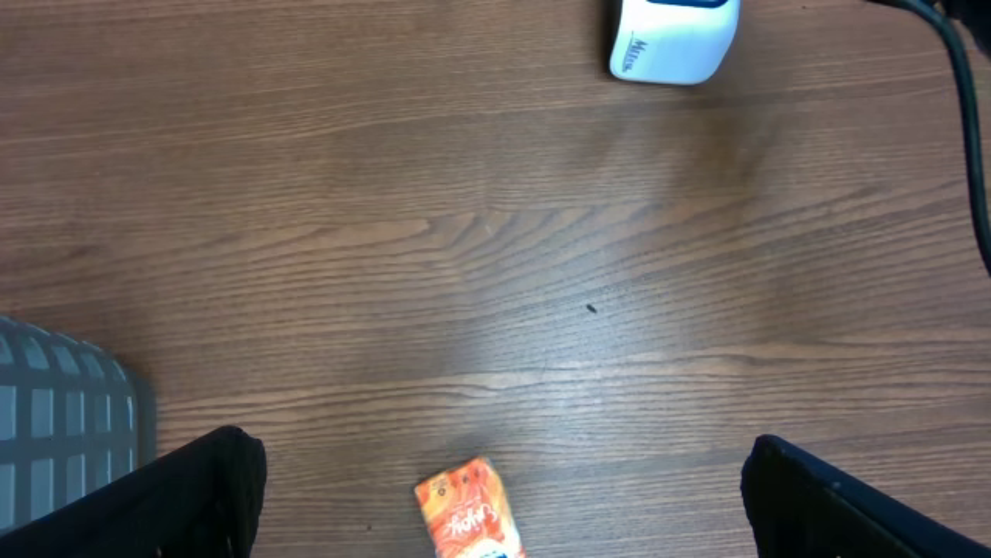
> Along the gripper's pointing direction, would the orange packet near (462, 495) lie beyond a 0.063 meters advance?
Yes
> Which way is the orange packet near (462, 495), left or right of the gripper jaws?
Left
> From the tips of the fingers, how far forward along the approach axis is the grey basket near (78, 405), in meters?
0.13 meters
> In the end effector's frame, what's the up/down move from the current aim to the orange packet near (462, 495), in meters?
0.19 meters down
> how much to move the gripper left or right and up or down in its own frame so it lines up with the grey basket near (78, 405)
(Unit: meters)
0.22 meters left; 0.10 meters down
